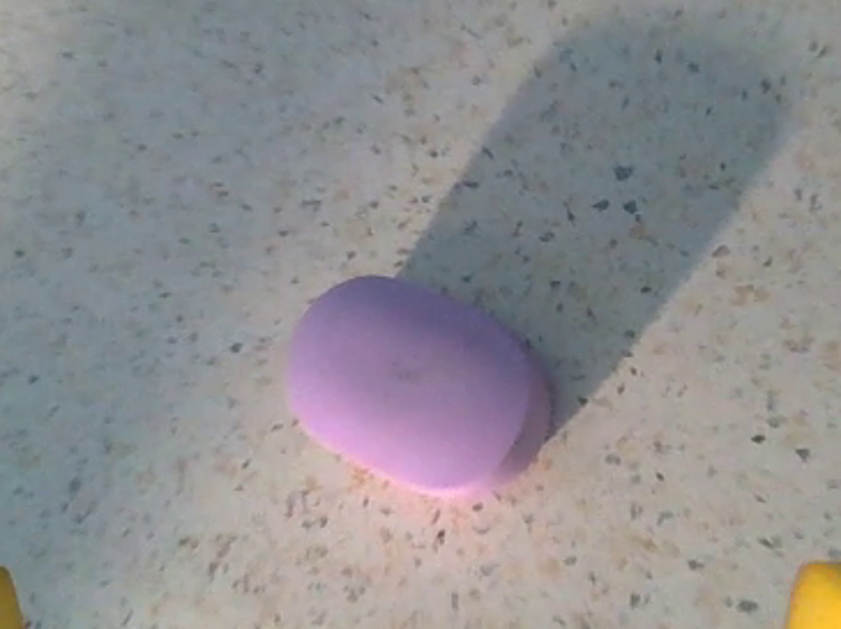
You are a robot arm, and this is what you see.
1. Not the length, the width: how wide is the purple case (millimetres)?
40 mm or so.
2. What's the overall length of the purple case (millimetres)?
Maybe 60 mm.
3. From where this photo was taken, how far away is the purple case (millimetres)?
I'd say 187 mm.
